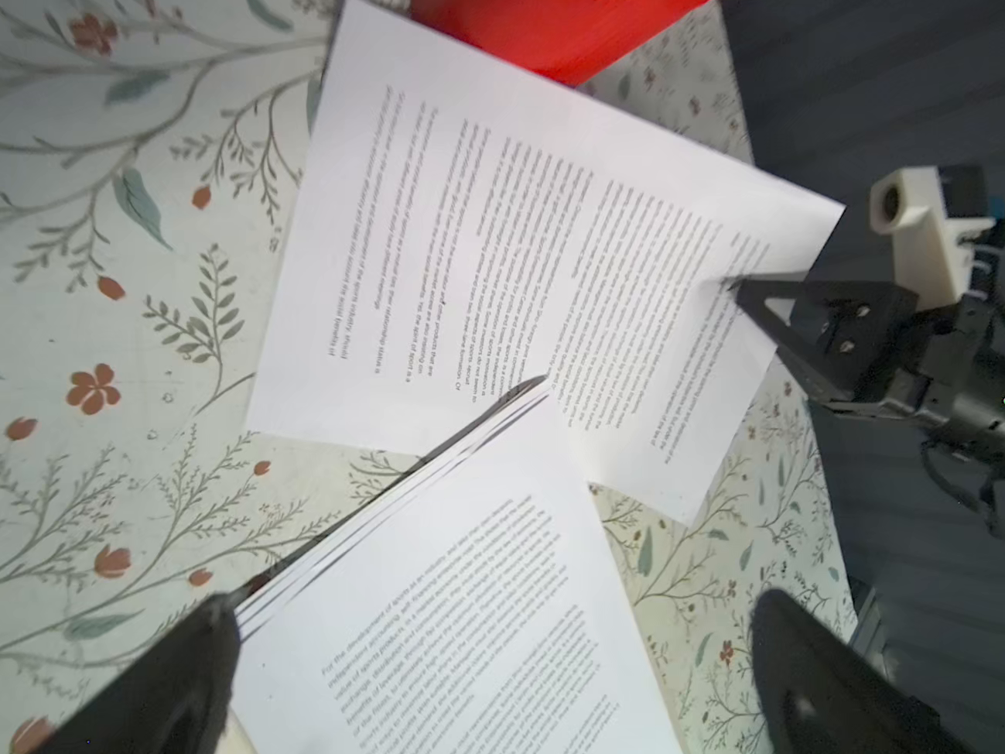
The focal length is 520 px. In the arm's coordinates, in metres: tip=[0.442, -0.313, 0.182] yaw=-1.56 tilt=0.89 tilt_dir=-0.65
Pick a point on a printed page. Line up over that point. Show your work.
Printed page: at (517, 234)
Going straight down, the gripper lands at: (249, 514)
Error right in the picture ~ 0.124 m
Error up in the picture ~ 0.137 m
Picture right, in the arm's axes = (cos(yaw), sin(yaw)) = (cos(-1.56), sin(-1.56)) = (0.011, -1.000)
Picture up, in the arm's axes = (-sin(yaw), cos(yaw)) = (1.000, 0.011)
Move = error right * picture right + error up * picture up = 0.124 * (0.011, -1.000) + 0.137 * (1.000, 0.011) = (0.138, -0.122) m
Target = tip + move = (0.442, -0.313) + (0.138, -0.122) = (0.580, -0.435) m
Length of the move = sqrt(0.138**2 + (-0.122)**2) = 0.184 m
Lined up before the move (within 0.02 m)? 0.184 >= 0.02, so no
